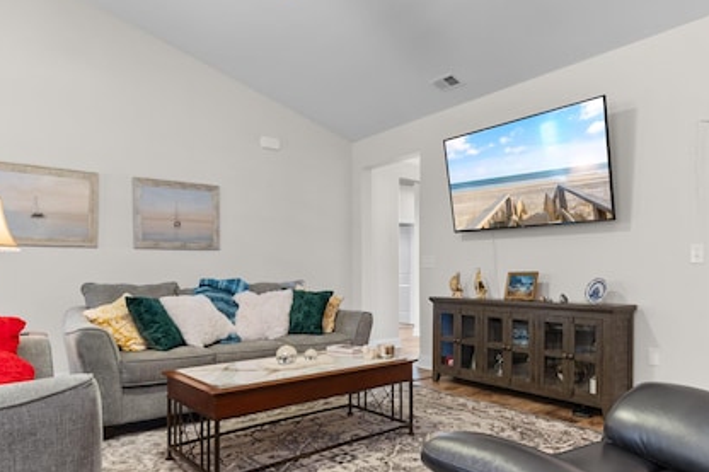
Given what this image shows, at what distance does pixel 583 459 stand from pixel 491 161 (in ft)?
9.93

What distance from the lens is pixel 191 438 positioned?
275 cm

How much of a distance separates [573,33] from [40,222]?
4288mm

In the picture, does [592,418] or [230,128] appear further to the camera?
[230,128]

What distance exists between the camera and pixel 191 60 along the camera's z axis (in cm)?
491

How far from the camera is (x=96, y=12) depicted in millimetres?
4469

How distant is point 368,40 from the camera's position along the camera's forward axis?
406cm

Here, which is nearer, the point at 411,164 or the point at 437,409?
the point at 437,409

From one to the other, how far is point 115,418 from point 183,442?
605 millimetres

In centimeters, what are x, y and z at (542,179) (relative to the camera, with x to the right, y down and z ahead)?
(144, -42, 366)

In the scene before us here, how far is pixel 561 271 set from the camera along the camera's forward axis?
3.70 meters

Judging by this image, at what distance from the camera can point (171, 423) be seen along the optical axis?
251 centimetres

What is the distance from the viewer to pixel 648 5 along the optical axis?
299 centimetres

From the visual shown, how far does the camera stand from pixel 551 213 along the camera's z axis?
3652mm

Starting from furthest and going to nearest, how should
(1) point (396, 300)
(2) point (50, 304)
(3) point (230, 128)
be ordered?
1. (1) point (396, 300)
2. (3) point (230, 128)
3. (2) point (50, 304)

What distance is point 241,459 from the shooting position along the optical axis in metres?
2.45

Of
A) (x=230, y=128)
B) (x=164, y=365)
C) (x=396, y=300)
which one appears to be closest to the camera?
(x=164, y=365)

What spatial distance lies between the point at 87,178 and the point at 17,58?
101 cm

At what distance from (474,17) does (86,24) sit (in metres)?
3.25

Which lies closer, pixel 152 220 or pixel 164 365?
pixel 164 365

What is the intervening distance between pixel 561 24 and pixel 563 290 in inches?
74.6

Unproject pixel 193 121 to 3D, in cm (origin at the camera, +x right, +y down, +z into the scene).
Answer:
(-152, -108, 489)

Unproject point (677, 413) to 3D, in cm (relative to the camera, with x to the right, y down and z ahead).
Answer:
(92, 51, 131)
